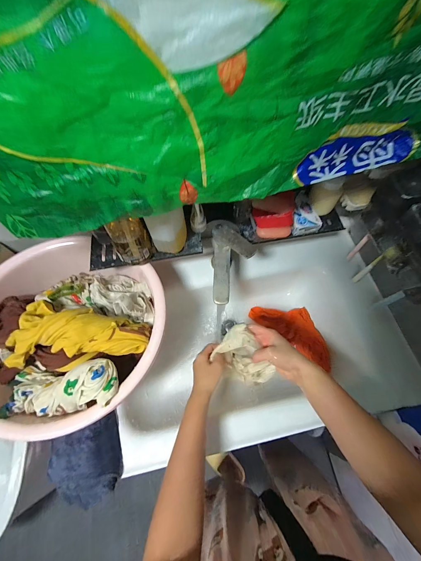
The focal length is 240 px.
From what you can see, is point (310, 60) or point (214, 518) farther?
point (214, 518)

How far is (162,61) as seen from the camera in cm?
18.4

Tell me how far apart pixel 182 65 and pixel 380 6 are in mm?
165

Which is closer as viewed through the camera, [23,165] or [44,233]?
[23,165]

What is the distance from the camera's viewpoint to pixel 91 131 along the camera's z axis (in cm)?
22.4

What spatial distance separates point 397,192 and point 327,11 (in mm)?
311

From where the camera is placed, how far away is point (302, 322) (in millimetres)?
682

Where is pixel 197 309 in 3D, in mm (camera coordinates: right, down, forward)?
(-39, 86, 738)

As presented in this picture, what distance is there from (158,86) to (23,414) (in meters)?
0.53

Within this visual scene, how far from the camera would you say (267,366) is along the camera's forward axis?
0.46 meters

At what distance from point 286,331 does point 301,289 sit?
14.1cm

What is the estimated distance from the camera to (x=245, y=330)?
1.545 feet

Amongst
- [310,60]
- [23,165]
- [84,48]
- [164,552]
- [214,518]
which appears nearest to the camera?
[84,48]

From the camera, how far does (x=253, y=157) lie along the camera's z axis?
0.913 ft

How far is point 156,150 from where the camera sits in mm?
246

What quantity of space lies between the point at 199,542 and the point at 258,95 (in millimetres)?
547

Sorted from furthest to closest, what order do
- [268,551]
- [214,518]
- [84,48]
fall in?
[214,518]
[268,551]
[84,48]

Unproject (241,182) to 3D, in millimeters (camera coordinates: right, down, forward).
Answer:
(41, -130, 306)

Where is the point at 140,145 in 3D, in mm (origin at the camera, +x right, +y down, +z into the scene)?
(-71, -141, 241)

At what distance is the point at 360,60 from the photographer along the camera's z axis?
0.684 ft

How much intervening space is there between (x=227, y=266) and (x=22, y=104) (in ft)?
1.34

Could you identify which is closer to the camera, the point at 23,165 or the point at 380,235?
the point at 23,165

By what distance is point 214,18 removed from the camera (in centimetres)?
16.4
